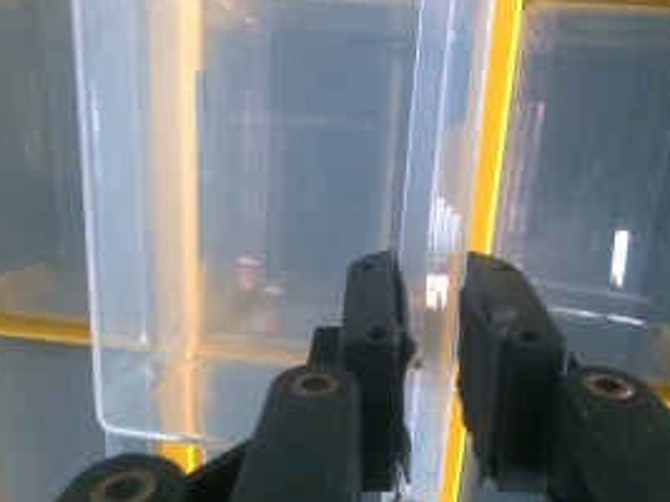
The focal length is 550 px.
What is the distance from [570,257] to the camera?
0.23 metres

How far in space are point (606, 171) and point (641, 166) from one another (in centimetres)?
1.4

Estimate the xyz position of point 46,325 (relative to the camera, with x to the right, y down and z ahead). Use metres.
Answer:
(-0.100, 0.026, 0.196)

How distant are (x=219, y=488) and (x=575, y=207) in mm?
203

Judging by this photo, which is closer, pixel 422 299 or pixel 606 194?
pixel 422 299

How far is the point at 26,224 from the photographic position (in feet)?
0.64

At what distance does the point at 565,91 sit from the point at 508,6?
8.6 cm

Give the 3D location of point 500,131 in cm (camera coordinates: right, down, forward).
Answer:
(4.8, -3.4, 15.4)

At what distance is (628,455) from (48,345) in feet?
0.65

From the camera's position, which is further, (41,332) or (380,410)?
(41,332)

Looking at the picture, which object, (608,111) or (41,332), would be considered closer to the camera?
(41,332)

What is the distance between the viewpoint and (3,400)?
210mm

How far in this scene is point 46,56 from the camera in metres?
0.18

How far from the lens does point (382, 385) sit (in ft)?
0.25

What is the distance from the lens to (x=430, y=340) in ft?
0.31

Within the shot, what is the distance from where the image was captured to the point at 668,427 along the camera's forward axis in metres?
0.06

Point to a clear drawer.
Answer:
(259, 159)

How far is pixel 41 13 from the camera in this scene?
17.8 centimetres
